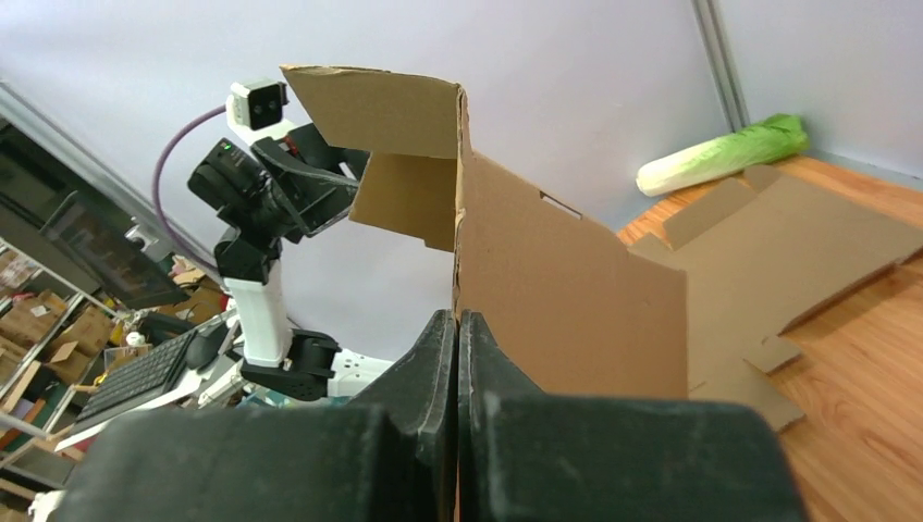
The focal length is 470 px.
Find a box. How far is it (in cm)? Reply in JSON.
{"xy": [69, 363], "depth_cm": 391.1}
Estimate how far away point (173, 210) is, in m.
0.807
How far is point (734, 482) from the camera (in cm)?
3.0
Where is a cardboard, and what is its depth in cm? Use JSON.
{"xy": [777, 245], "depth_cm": 76.1}
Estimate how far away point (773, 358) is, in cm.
64.6
